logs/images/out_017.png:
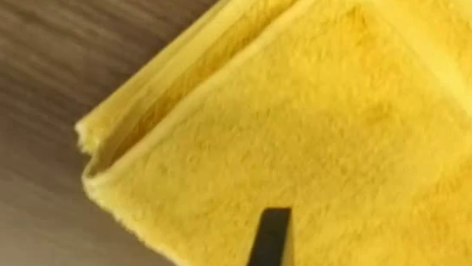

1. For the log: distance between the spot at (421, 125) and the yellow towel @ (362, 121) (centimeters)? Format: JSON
{"value_cm": 2.5}
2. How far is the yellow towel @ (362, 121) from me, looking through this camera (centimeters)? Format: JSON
{"value_cm": 25.4}
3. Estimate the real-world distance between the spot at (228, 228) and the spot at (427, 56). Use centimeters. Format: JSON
{"value_cm": 10.8}
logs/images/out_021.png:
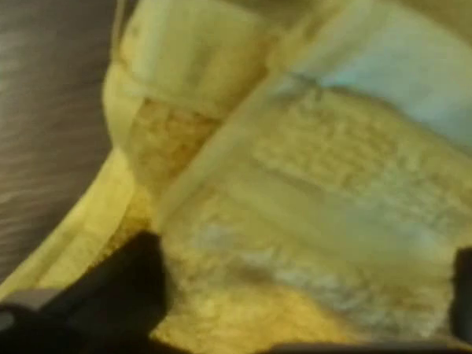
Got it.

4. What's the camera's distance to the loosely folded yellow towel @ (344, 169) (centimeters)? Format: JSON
{"value_cm": 12.2}
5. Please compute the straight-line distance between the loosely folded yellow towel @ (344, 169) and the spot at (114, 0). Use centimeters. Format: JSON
{"value_cm": 5.8}
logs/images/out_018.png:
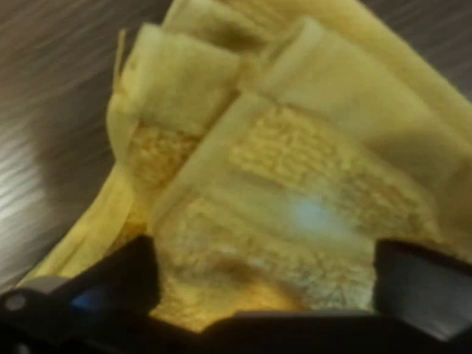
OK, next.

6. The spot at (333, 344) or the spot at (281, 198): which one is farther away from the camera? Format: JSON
{"value": "spot at (281, 198)"}
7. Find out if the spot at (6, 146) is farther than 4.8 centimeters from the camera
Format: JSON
{"value": true}
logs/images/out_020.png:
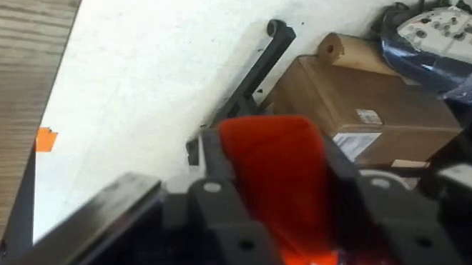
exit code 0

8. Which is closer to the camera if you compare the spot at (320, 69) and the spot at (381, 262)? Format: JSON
{"value": "spot at (381, 262)"}
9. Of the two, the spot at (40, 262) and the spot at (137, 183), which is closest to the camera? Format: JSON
{"value": "spot at (40, 262)"}
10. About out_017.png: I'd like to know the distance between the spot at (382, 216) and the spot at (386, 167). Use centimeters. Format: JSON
{"value_cm": 2.2}
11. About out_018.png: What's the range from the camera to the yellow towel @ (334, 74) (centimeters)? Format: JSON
{"value_cm": 11.3}
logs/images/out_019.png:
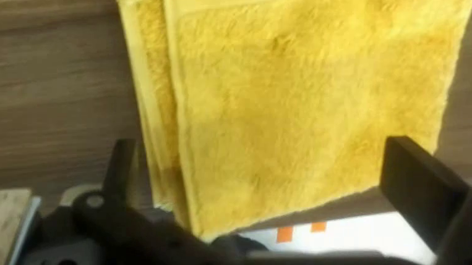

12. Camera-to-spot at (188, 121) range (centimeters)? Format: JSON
{"value_cm": 22.5}
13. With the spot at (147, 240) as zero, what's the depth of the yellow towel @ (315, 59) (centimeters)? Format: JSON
{"value_cm": 13.5}
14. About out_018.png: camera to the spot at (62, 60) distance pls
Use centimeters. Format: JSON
{"value_cm": 10.8}
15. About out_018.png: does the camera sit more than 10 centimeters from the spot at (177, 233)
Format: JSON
{"value": true}
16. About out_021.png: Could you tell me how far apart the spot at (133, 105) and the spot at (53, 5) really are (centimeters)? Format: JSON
{"value_cm": 2.6}
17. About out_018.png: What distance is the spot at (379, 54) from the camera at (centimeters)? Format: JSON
{"value_cm": 11.3}
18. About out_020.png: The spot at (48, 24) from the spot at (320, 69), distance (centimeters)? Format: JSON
{"value_cm": 93.2}
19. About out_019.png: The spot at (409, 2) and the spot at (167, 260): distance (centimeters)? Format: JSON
{"value_cm": 19.2}
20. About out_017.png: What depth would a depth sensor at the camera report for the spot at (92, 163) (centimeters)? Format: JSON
{"value_cm": 26.8}
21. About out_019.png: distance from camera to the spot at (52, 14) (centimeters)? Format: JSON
{"value_cm": 20.3}
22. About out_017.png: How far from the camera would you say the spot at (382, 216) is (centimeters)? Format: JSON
{"value_cm": 26.5}
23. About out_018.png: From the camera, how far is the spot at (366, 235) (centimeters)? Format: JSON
{"value_cm": 13.7}
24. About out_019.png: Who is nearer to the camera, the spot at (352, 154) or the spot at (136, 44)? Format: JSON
{"value": "spot at (136, 44)"}
